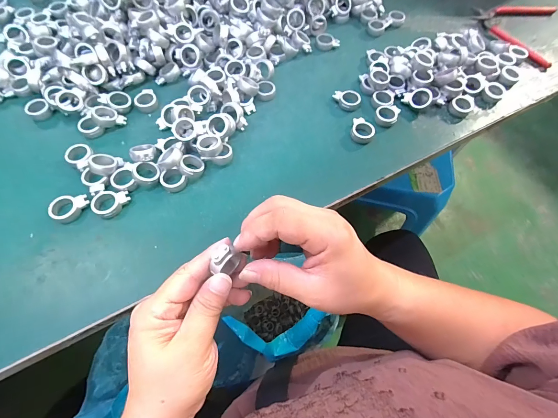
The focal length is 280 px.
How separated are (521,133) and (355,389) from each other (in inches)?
62.50

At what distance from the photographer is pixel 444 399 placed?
0.573 feet

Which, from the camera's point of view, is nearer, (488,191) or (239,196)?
(239,196)

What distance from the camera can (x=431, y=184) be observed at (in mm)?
602

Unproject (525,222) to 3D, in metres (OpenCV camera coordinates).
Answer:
(0.927, 0.050, 1.066)

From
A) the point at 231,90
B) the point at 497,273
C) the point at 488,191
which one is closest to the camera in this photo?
the point at 231,90

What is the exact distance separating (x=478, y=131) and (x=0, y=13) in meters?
0.670

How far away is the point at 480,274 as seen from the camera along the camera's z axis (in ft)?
3.304

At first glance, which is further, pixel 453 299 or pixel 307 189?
pixel 307 189

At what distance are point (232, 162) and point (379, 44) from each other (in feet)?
0.928

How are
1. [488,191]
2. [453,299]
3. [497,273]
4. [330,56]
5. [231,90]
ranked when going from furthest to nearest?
[488,191]
[497,273]
[330,56]
[231,90]
[453,299]

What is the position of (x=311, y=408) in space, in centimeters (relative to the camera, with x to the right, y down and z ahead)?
(2.3, 14.0, 19.9)

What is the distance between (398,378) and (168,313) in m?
0.168

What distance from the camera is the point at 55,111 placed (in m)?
0.338

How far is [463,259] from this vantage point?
3.398 feet

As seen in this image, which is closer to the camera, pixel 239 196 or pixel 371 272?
pixel 371 272

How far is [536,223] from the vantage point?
1065 mm

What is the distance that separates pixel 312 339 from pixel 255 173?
0.466 meters

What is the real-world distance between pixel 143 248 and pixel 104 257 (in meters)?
0.035

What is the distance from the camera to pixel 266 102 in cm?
35.2

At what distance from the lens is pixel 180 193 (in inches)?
11.56

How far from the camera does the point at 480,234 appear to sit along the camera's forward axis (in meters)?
1.087

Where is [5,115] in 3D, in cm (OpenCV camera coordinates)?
(-32.7, -11.2, 33.9)
